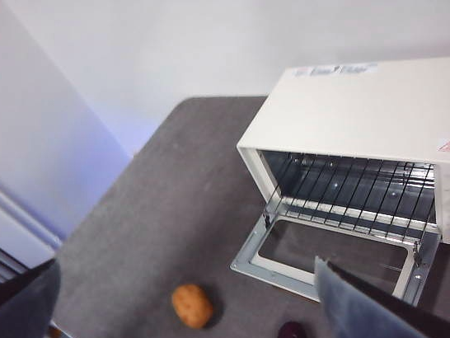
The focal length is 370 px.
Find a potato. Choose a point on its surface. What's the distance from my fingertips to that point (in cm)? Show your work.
Where the fingertips would meet: at (192, 268), depth ≈ 13.4 cm
Potato: at (194, 309), depth ≈ 63.6 cm
Forward = object depth − fingertip depth = 63.6 − 13.4 = 50.2 cm
Right of the fingertips ≈ 0.3 cm
Down from the fingertips ≈ 16.7 cm
Distance = √(forward² + right² + down²) = √(50.2² + 0.3² + 16.7²) = 52.9 cm
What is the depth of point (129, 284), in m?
0.802
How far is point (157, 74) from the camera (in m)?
1.206
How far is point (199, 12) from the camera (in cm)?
93.1
